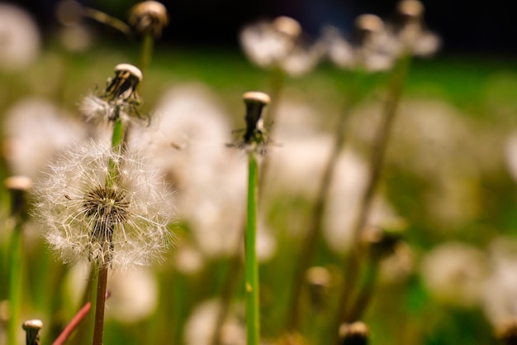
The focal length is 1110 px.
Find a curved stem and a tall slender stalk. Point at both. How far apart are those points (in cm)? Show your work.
Curved stem: at (372, 184), depth ≈ 51.0 cm
Tall slender stalk: at (320, 207), depth ≈ 50.5 cm
Offset in the image plane ≈ 2.6 cm
Depth offset = 51.0 − 50.5 = 0.5 cm
Distance = √(offset in the image plane² + depth offset²) = √(2.6² + 0.5²) = 2.6 cm
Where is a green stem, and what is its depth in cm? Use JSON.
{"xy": [364, 293], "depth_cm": 46.8}
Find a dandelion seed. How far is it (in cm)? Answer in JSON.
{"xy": [104, 208], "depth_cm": 33.4}
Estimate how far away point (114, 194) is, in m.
0.337
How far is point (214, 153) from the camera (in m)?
0.515
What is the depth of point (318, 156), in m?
0.676
